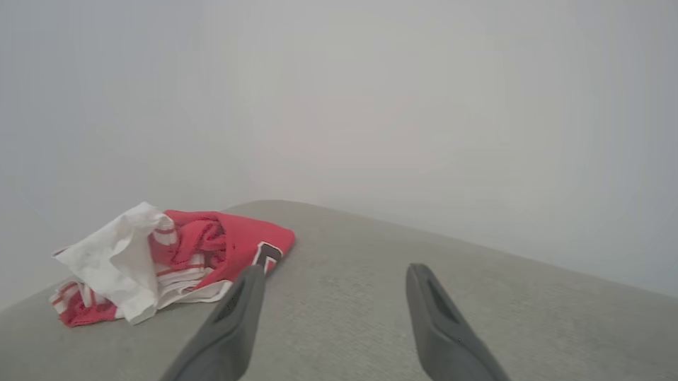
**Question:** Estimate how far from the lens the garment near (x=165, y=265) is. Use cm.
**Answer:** The garment near (x=165, y=265) sits about 32.5cm away.

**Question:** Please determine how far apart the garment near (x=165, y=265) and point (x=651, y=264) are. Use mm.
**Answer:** About 553mm apart.

